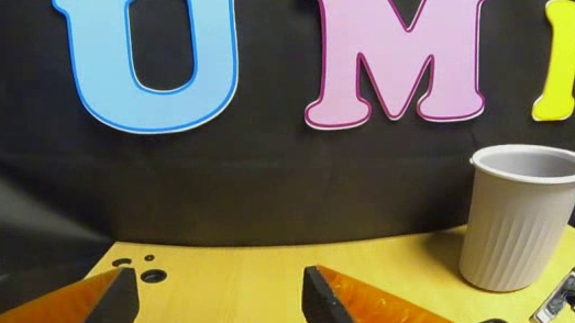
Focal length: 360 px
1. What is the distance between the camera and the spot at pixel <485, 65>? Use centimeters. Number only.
54
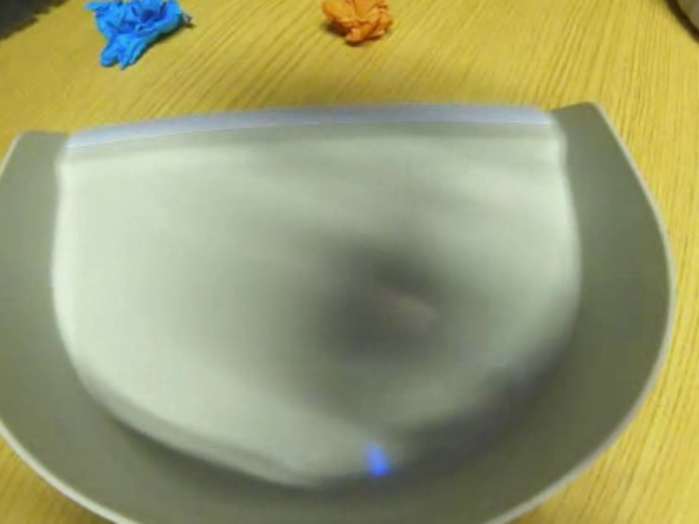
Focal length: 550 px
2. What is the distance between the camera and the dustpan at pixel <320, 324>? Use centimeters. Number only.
17
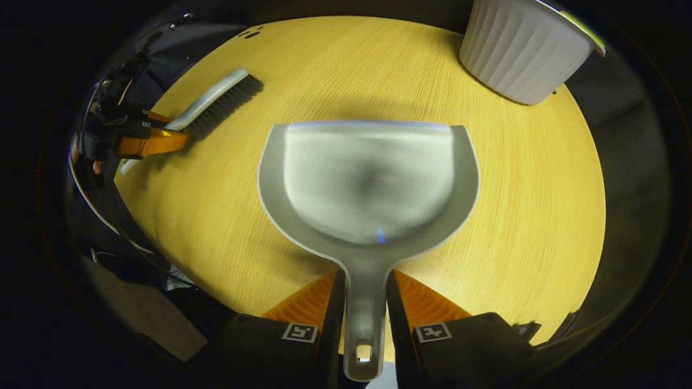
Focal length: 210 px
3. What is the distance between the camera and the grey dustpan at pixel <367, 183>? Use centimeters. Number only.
19
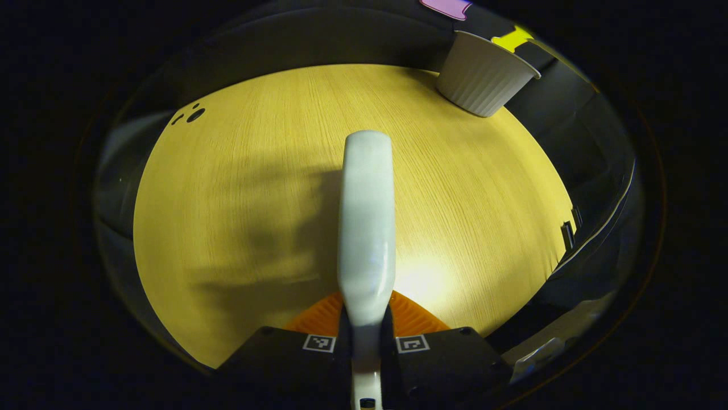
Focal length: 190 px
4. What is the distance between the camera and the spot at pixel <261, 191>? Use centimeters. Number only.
18
